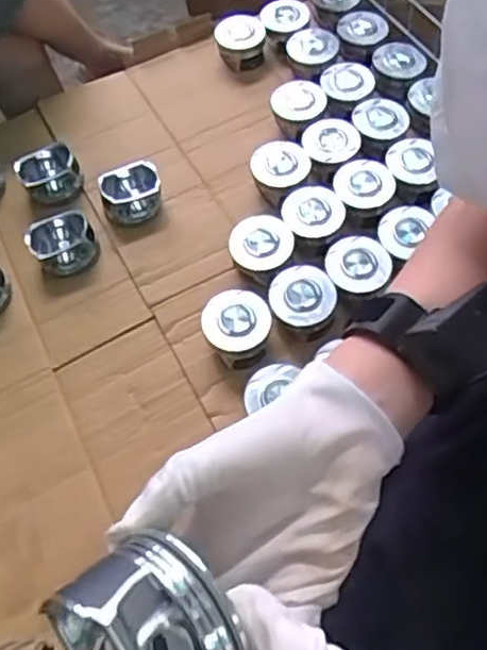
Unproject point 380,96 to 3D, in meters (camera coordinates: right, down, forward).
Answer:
(0.182, -0.304, 0.893)

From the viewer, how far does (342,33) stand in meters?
0.965

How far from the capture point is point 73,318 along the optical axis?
33.16 inches

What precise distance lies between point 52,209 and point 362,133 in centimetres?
41.1

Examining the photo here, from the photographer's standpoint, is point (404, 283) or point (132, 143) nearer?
point (404, 283)

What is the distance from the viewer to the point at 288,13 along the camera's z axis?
0.977 m

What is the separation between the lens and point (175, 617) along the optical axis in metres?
0.282

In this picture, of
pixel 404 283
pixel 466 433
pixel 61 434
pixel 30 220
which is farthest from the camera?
pixel 30 220

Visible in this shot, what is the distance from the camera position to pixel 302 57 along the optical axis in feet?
3.095

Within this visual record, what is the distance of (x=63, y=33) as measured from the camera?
3.231 ft

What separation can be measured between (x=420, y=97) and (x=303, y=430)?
2.223 ft

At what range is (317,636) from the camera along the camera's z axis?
0.288m

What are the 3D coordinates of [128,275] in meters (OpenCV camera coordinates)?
(-0.141, -0.062, 0.856)

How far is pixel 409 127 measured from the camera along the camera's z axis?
0.870 m

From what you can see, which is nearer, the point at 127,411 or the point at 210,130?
the point at 127,411

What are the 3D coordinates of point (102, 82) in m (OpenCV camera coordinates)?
(-0.207, -0.355, 0.991)

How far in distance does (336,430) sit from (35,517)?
19.54 inches

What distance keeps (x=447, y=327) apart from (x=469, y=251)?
3.84 inches

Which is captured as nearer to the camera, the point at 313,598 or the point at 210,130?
the point at 313,598

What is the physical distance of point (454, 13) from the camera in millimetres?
293

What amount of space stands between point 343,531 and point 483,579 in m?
0.207

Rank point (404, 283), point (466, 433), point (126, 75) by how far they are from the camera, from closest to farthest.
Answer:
point (404, 283) → point (466, 433) → point (126, 75)

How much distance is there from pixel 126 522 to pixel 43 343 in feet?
1.788
